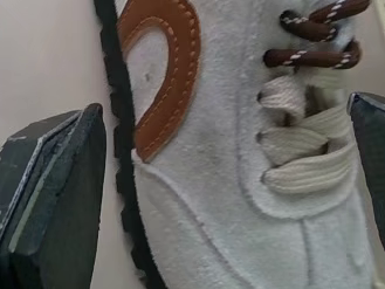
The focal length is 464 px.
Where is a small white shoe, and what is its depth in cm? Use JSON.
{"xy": [224, 101], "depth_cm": 13.5}
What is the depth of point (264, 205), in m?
0.13
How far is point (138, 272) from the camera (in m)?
0.15
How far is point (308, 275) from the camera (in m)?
0.13
